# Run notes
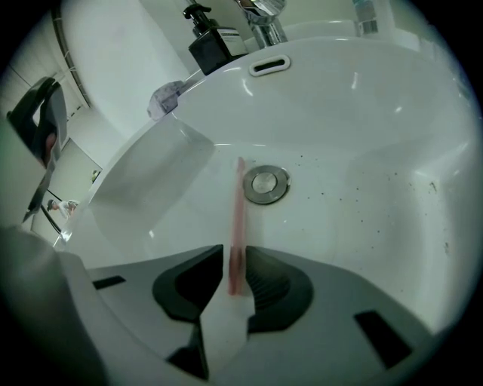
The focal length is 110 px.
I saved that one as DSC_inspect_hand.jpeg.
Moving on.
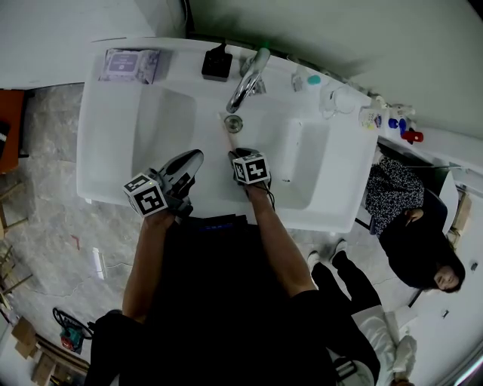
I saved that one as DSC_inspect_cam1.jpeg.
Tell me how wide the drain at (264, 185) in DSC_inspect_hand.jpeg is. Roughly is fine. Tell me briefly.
The drain at (264, 185) in DSC_inspect_hand.jpeg measures 6 cm across.

